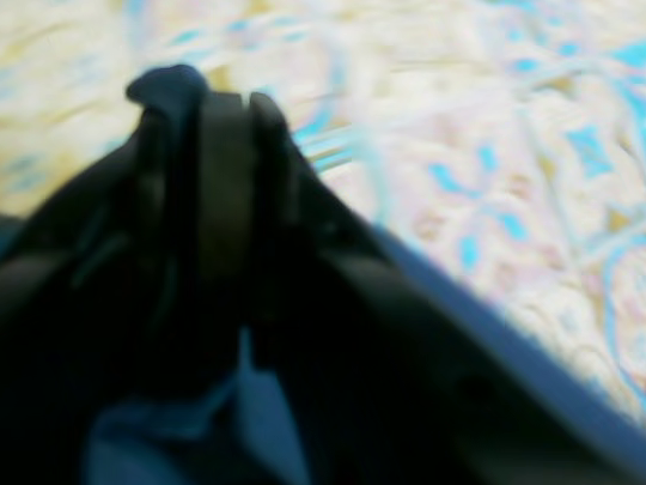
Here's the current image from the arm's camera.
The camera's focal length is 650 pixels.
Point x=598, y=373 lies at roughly 0.310 m from the camera.
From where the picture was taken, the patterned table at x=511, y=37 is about 0.324 m away.
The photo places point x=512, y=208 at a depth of 0.299 m.
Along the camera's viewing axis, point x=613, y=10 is 0.383 m out.
